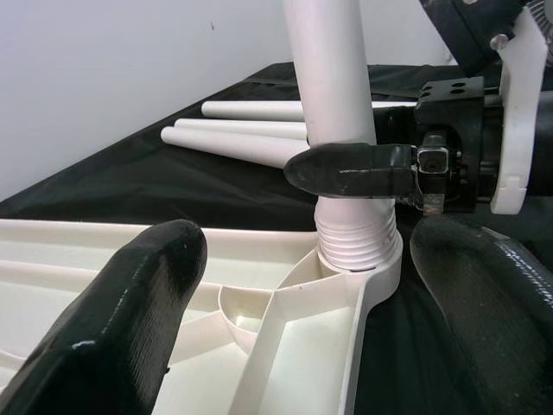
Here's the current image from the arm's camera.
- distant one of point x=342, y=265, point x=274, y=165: point x=274, y=165
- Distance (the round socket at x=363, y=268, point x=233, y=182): 0.198 meters
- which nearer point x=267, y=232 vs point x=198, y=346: point x=198, y=346
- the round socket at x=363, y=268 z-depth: 0.212 meters
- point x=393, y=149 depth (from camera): 0.151 meters
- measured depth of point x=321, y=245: 0.225 meters
